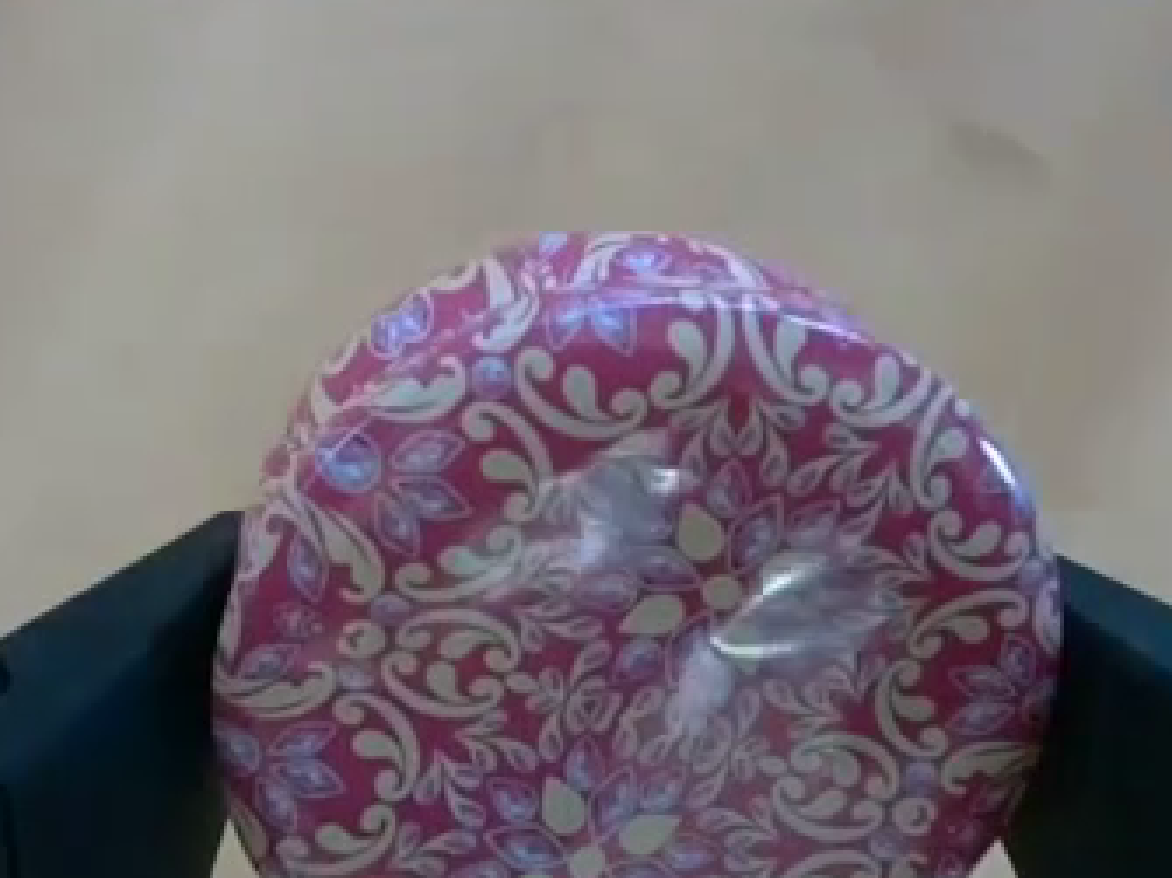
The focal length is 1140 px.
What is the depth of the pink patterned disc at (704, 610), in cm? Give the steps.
Real size ≈ 6.1 cm
Opposite edges: (229, 610), (1058, 610)
Size in the image = 1058 - 229 = 829 px
Depth = focal length · real size / size in the image = 1140 · 6.1 / 829 = 8.4 cm
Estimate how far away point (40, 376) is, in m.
0.255
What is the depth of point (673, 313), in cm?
7.9
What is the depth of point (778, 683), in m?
0.084
